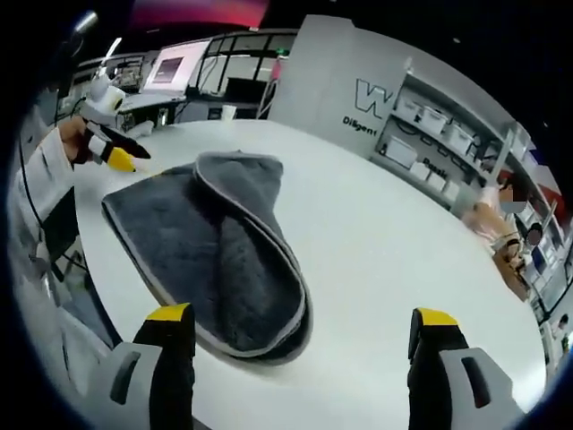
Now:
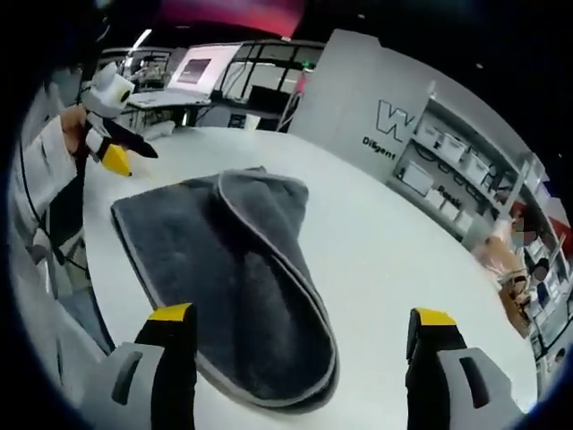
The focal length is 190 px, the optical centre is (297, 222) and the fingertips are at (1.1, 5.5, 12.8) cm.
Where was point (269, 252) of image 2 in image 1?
[242, 215]
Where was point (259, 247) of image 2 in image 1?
[233, 213]
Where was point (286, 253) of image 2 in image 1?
[258, 214]
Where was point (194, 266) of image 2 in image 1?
[179, 238]
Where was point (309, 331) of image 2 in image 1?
[282, 281]
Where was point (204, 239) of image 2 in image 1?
[187, 215]
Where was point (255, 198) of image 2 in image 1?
[231, 174]
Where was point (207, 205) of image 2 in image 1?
[189, 188]
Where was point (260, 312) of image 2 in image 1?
[235, 266]
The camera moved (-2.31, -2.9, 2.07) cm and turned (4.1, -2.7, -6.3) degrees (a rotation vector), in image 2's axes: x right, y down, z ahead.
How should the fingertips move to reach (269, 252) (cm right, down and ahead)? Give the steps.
Same point in image 1: (242, 215)
Lens distortion: small
Corrected for the turn = (242, 215) rotated by (-4.1, 2.7, 6.3) degrees = (252, 223)
Parallax in y = 223 - 252 = -29 px
Pixels from centre = 223 - 222 = 1 px
Depth = (focal length * move down - pixels from centre * move ahead) / parallax = (190 * (-2.9) - 1 * 2.07) / (-29) = (-551 - 2.07) / (-29) = -553.07 / (-29) = 19.1 cm
Right of the camera = (x - centre x) * depth / focal length = (269 - 297) * 19.1 / 190 = -2.8 cm
Down from the camera = (y - centre y) * depth / focal length = (252 - 222) * 19.1 / 190 = 3.0 cm
Offset = (right, down, depth) - fingertips = (-2.8, 3.0, 19.1) - (1.1, 5.5, 12.8) = (-3.9, -2.5, 6.3) cm
Between the fingers? no
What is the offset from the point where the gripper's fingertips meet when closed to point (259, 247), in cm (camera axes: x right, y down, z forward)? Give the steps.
Same point in image 1: (233, 213)
Lens distortion: small
Corrected for the turn = (233, 213) rotated by (-4.1, 2.7, 6.3) degrees = (244, 220)
Parallax in y = 220 - 247 = -27 px
Pixels from centre = 220 - 222 = -2 px
Depth = (focal length * move down - pixels from centre * move ahead) / parallax = (190 * (-2.9) - (-2) * 2.07) / (-27) = (-551 - (-4.14)) / (-27) = -546.86 / (-27) = 20.3 cm
Right of the camera: about -4.2 cm
Down from the camera: about 2.8 cm
Offset = (right, down, depth) - fingertips = (-4.2, 2.8, 20.3) - (1.1, 5.5, 12.8) = (-5.3, -2.7, 7.5) cm
Between the fingers? no
